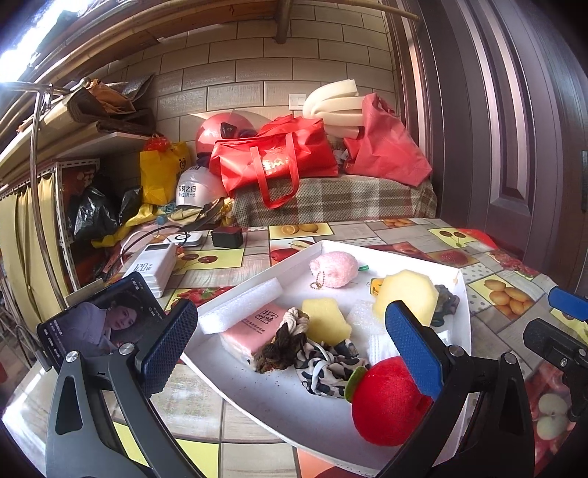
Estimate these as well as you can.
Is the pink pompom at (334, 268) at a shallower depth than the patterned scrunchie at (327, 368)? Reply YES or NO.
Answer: NO
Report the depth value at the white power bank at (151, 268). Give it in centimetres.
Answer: Roughly 30.2 centimetres
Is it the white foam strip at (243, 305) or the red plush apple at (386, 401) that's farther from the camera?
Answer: The white foam strip
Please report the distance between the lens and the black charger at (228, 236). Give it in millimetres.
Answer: Roughly 483 millimetres
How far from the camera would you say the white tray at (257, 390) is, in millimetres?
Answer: Roughly 161 millimetres
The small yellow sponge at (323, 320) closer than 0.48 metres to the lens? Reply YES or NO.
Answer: YES
